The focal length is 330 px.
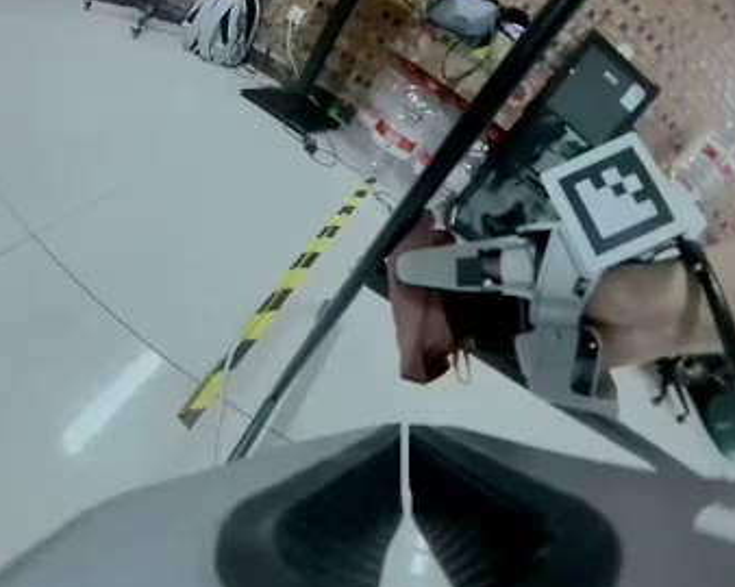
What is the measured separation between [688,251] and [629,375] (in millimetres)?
1688

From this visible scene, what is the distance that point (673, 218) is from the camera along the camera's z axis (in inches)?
5.10

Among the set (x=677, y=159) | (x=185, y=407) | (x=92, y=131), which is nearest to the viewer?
(x=185, y=407)

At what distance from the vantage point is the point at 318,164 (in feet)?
3.762

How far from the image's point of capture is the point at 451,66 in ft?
3.286

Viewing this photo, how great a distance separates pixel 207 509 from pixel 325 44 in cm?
149.9

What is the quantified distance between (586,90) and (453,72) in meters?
0.489

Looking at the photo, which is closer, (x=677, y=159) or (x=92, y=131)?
(x=92, y=131)

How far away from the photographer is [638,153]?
0.453 ft

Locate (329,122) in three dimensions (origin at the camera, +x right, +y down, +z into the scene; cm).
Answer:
(-18.5, -79.3, 140.9)

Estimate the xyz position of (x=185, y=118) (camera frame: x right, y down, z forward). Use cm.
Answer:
(-59.3, -55.3, 90.6)

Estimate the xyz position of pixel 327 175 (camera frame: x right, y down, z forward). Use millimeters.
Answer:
(-147, -424, 1128)

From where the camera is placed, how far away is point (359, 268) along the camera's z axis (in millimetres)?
284

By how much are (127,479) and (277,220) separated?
659mm

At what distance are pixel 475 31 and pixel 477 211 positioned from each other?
68.4cm

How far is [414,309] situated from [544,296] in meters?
0.090

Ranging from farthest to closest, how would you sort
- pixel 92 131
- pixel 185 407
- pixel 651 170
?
pixel 92 131
pixel 185 407
pixel 651 170

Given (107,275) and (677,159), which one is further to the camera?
(677,159)

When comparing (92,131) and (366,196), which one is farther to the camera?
(366,196)

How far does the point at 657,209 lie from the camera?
0.133 metres

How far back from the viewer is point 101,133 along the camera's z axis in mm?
681

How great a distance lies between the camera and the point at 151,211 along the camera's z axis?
644 millimetres

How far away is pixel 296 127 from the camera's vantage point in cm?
120.2
